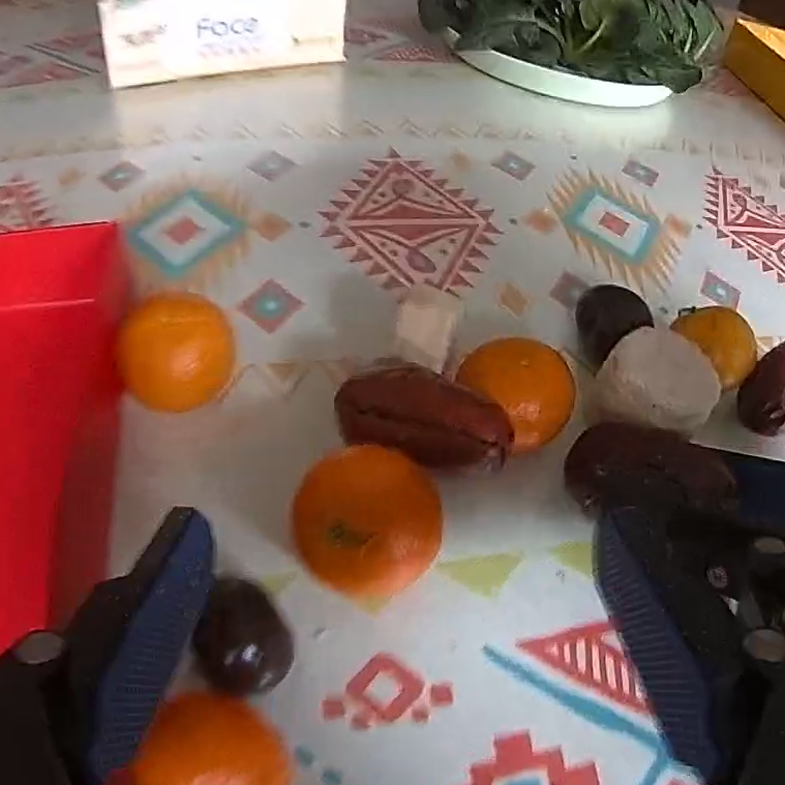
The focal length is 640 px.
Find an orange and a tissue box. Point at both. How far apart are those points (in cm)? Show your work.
Orange: pixel (176, 346), depth: about 16.8 cm
Tissue box: pixel (228, 16), depth: about 30.5 cm
Offset in the image plane: about 18.4 cm
Depth offset = 30.5 - 16.8 = 13.7 cm
Distance = sqrt(offset in the image plane^2 + depth offset^2) = sqrt(18.4^2 + 13.7^2) = 22.9 cm
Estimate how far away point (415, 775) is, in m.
0.125
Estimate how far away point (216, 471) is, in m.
0.175
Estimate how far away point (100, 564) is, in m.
0.145
